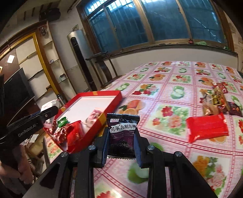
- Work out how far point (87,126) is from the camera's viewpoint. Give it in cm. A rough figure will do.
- 26 centimetres
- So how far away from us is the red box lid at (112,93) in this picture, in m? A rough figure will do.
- 0.35 metres
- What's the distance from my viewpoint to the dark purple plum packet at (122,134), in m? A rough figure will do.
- 0.11 metres
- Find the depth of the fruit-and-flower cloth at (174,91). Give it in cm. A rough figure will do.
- 28 centimetres
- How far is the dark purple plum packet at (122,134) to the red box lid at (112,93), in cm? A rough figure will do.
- 26 centimetres
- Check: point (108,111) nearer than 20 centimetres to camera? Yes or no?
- no
